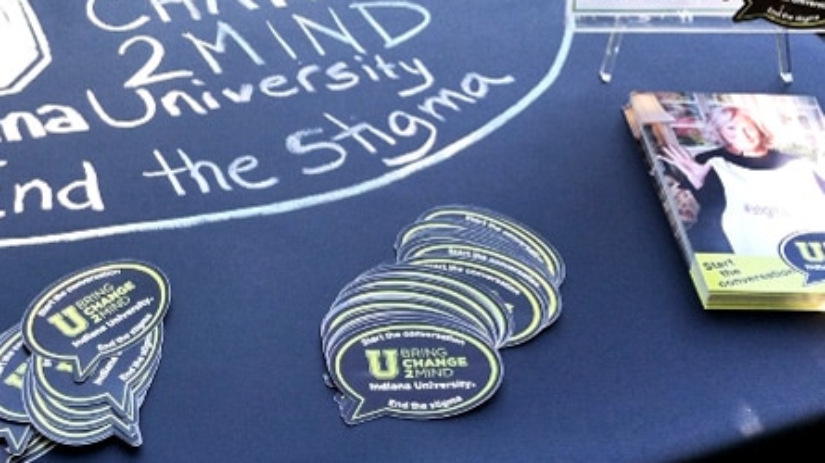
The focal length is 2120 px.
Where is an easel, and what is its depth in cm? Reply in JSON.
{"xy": [620, 36], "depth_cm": 169.1}
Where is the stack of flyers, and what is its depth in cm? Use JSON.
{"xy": [25, 391], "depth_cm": 138.2}
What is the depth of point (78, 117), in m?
1.623
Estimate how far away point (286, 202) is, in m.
1.530
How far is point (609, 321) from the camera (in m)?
1.426
